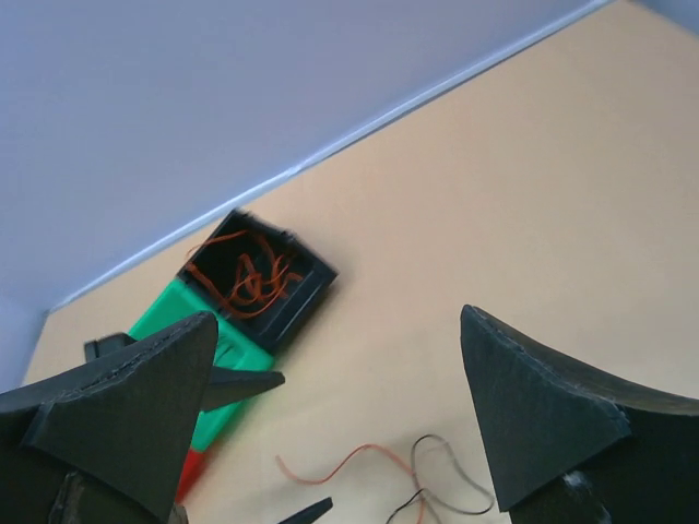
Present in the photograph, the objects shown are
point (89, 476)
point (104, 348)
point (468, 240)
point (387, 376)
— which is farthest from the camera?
point (468, 240)

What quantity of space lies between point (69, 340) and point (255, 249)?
42.8 centimetres

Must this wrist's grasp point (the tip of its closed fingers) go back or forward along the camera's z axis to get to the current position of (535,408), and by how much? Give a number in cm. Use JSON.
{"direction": "back", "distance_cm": 6.0}

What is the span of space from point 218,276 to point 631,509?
557 mm

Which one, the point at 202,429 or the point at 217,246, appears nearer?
the point at 202,429

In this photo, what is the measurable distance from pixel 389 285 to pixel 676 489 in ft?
1.400

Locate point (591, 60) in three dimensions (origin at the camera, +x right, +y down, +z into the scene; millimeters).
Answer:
(295, -252, 526)

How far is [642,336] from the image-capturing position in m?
0.334

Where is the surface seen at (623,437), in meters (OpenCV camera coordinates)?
(0.038, 0.024, 0.060)

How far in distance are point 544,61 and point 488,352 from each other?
0.577 meters

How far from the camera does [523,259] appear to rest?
420 millimetres

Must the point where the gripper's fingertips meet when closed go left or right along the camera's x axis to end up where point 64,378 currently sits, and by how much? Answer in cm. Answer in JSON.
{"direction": "left", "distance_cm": 5.4}

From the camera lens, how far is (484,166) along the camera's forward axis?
0.512 meters

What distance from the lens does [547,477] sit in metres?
0.084

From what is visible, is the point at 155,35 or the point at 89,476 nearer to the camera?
the point at 89,476

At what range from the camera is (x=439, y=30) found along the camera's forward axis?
0.593 meters

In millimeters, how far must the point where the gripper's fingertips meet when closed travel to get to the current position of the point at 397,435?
274

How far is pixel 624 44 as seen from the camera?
1.690 feet

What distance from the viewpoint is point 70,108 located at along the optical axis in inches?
23.51

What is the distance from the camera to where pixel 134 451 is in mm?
94

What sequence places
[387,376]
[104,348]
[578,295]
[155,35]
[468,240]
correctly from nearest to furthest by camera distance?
[104,348], [578,295], [387,376], [468,240], [155,35]

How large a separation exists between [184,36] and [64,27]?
0.138 meters

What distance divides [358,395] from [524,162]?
31.6 cm

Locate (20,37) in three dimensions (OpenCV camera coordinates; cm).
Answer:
(-40.6, -27.9, 52.4)

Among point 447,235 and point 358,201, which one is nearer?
point 447,235

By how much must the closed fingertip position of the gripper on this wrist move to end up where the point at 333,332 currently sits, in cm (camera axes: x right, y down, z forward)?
(-1.5, 5.6, 33.3)

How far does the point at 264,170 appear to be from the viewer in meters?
0.723
